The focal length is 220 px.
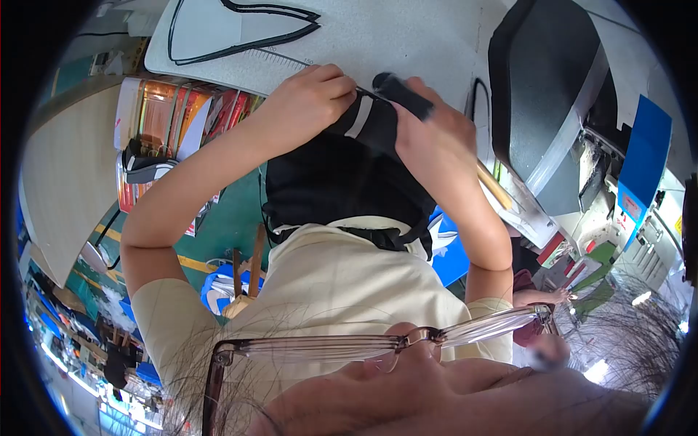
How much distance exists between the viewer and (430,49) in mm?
216

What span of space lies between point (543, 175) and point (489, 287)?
181 millimetres

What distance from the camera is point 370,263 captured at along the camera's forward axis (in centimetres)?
24.1

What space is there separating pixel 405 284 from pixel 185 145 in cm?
59.5

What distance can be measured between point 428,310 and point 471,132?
0.627 ft

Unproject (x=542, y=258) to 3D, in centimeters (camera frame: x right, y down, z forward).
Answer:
(75.9, 11.4, 68.6)

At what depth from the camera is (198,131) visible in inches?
15.94

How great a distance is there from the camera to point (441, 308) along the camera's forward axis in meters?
0.228

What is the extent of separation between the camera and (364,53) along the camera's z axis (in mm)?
215

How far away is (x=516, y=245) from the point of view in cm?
108.2

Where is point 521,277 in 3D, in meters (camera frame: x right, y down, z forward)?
(0.985, 0.285, 1.062)

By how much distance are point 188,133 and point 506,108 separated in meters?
0.623

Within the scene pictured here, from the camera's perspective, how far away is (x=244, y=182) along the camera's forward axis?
100.8 centimetres

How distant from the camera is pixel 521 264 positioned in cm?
116.2

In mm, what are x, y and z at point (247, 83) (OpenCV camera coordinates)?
(-137, -182, 206)

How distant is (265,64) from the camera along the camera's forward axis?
0.197 metres
